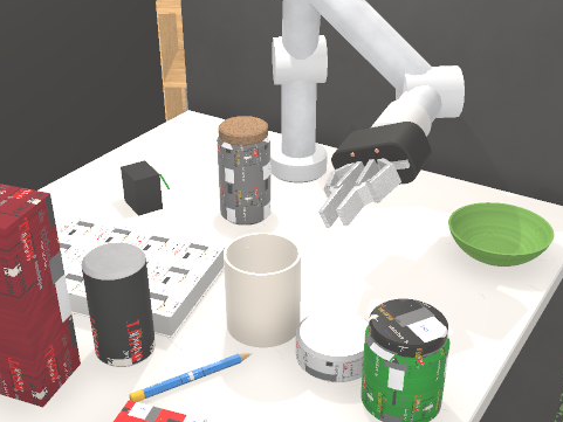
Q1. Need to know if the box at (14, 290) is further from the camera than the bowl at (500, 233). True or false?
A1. false

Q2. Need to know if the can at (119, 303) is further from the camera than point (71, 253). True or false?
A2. false

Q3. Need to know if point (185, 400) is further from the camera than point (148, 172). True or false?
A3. false

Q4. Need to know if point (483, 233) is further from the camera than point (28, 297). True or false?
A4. true

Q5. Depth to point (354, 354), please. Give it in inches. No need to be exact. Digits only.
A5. 30

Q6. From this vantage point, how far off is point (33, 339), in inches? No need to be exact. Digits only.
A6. 28

